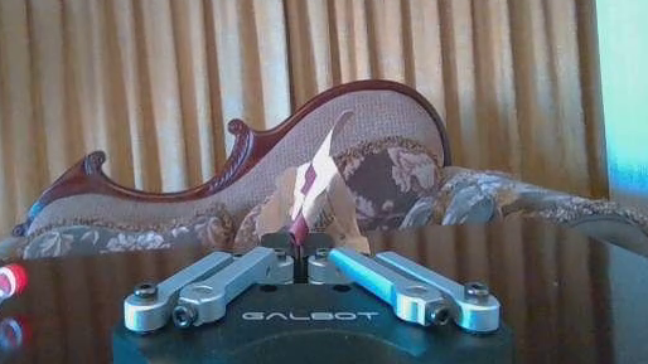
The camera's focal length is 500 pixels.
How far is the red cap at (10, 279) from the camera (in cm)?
54.8
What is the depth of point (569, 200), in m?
1.114
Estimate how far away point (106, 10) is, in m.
2.426
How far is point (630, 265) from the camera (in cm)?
52.1
